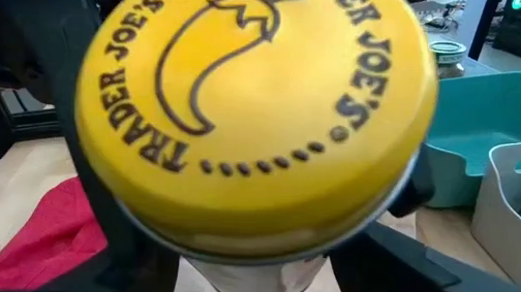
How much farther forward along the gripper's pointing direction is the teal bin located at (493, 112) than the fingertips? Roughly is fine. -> About 312mm
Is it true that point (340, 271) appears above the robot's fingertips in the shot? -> No
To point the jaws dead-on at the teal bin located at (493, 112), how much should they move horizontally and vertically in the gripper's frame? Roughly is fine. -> Right 321mm, down 31mm
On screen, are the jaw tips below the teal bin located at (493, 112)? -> Yes
